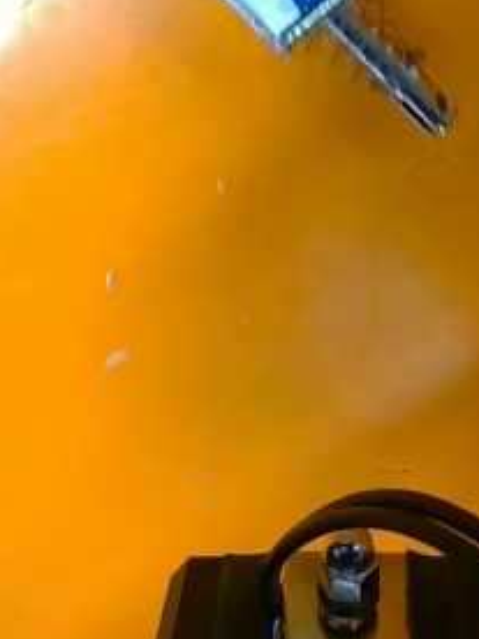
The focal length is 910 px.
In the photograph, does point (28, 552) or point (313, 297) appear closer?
point (313, 297)

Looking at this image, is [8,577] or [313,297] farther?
[8,577]

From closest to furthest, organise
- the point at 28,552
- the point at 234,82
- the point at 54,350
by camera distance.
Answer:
the point at 234,82 < the point at 54,350 < the point at 28,552

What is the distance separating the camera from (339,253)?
14.1 centimetres

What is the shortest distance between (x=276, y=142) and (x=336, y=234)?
18mm

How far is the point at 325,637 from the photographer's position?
100 mm

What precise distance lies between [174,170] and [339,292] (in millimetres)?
32

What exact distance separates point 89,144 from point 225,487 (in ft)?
0.213

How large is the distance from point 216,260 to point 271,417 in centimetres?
3.0

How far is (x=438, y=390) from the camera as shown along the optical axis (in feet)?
0.501

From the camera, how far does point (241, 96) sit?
0.129 metres

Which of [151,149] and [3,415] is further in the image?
[3,415]

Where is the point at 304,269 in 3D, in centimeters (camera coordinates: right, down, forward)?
(1.0, -0.8, 14.3)

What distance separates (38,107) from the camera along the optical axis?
0.432 feet

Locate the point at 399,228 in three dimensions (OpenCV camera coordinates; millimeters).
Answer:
(24, -14, 138)

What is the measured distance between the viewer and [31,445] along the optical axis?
16.2cm

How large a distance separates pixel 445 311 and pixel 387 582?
0.176 ft

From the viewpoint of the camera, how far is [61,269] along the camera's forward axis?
0.145 metres

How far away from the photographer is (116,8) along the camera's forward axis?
12.3cm

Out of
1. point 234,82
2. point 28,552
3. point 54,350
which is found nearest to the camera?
point 234,82

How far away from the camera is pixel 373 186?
135mm

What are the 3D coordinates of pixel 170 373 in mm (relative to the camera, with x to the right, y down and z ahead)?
(-11, 8, 153)

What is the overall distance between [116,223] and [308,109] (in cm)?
3.4
